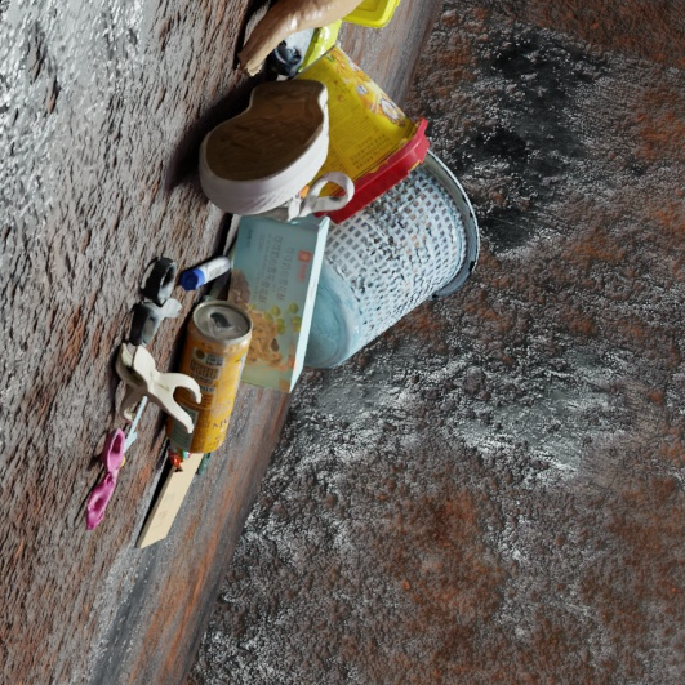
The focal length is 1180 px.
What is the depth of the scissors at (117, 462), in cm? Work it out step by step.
Opposite edges: (140, 400), (90, 529)
True size across the view ~ 10.8 cm
Size in the image = sqrt((140 - 90)**2 + (529 - 400)**2) = 138 px
Distance = focal length * true size / size in the image = 1180 * 10.8 / 138 = 92.3 cm
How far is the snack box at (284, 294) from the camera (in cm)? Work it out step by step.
Opposite edges: (282, 221), (257, 386)
True size across the view ~ 15.5 cm
Size in the image = sqrt((282 - 257)**2 + (386 - 221)**2) = 167 px
Distance = focal length * true size / size in the image = 1180 * 15.5 / 167 = 109.5 cm
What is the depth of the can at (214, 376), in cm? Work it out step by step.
Opposite edges: (225, 301), (195, 452)
True size across the view ~ 14.2 cm
Size in the image = sqrt((225 - 195)**2 + (452 - 301)**2) = 154 px
Distance = focal length * true size / size in the image = 1180 * 14.2 / 154 = 108.8 cm
